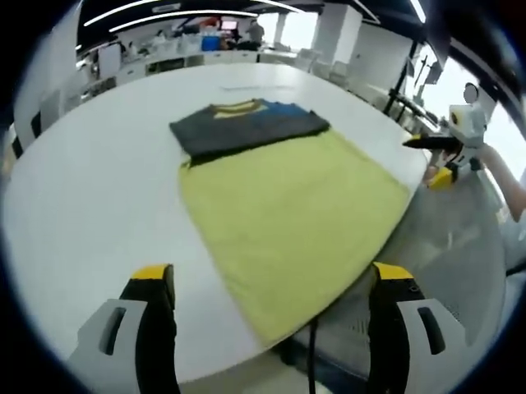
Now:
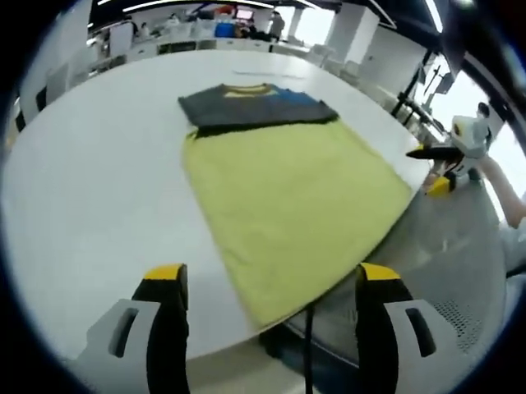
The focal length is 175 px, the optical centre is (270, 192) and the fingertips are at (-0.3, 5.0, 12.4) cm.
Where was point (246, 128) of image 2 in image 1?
[238, 150]
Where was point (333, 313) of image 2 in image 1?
[335, 325]
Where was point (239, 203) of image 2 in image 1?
[237, 229]
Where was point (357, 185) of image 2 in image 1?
[353, 196]
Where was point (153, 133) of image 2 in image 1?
[148, 163]
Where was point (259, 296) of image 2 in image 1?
[263, 316]
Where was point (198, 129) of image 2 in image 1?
[191, 158]
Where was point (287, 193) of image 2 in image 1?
[283, 213]
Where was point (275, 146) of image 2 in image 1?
[269, 166]
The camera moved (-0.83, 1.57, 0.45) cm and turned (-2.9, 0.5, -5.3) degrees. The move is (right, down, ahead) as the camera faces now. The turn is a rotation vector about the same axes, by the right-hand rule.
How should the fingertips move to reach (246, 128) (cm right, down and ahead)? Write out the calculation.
Match in image 1: (238, 150)
Lens distortion: too large to triangulate
Estimated depth ≈ 26.2 cm
Right of the camera ≈ -3.8 cm
Down from the camera ≈ -10.2 cm
Offset = (right, down, depth) − fingertips = (-3.8, -10.2, 26.2) − (-0.3, 5.0, 12.4) = (-3.5, -15.2, 13.8) cm
Between the fingers? no
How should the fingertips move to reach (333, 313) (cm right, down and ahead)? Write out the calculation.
Match in image 1: (335, 325)
Lens distortion: too large to triangulate
Estimated depth ≈ 13.0 cm
Right of the camera ≈ 6.1 cm
Down from the camera ≈ 11.6 cm
Offset = (right, down, depth) − fingertips = (6.1, 11.6, 13.0) − (-0.3, 5.0, 12.4) = (6.4, 6.6, 0.6) cm
Between the fingers? no
